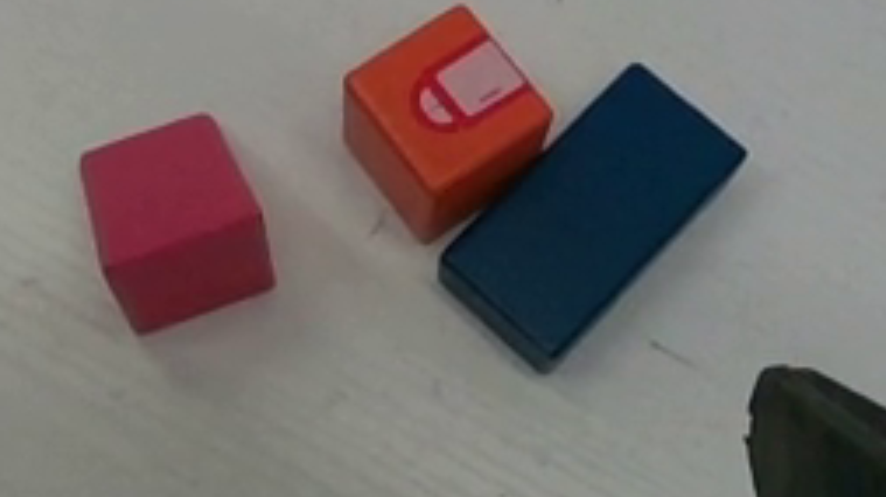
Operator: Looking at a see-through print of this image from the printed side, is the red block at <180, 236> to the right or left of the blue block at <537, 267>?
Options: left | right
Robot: left
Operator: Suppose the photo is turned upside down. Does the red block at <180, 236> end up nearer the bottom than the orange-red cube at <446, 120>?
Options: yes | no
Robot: no
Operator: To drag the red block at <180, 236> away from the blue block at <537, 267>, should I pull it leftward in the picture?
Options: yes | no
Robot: yes
